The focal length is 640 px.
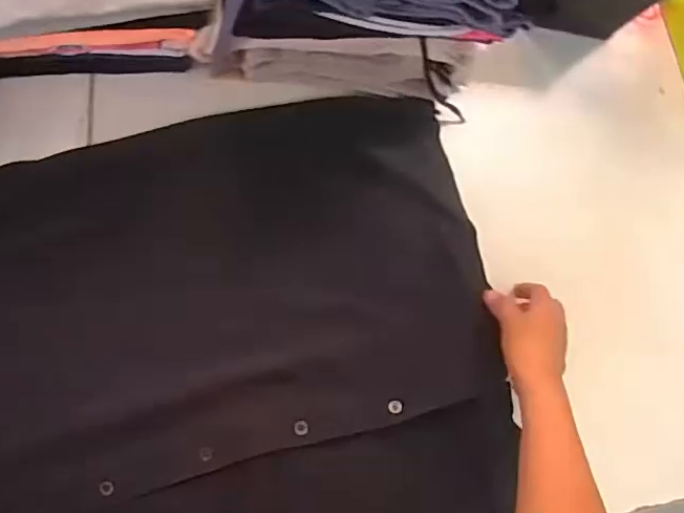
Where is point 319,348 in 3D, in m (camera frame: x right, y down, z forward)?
(-0.019, 0.079, 0.548)

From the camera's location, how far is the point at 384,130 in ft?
1.995

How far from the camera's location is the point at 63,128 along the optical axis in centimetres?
52.2

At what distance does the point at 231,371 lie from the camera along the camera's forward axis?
52.2 centimetres

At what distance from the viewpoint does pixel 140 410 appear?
49.4cm

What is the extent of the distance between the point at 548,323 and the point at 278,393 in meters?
0.240

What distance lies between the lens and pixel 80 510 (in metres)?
0.452

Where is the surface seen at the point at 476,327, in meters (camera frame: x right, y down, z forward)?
(0.126, 0.064, 0.590)

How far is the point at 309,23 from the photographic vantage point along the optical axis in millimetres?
488

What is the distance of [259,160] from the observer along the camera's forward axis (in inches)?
22.30

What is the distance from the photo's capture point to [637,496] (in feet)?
2.039

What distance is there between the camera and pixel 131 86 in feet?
1.815

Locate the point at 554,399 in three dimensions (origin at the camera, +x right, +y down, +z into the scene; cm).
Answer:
(16.1, 10.3, 45.6)
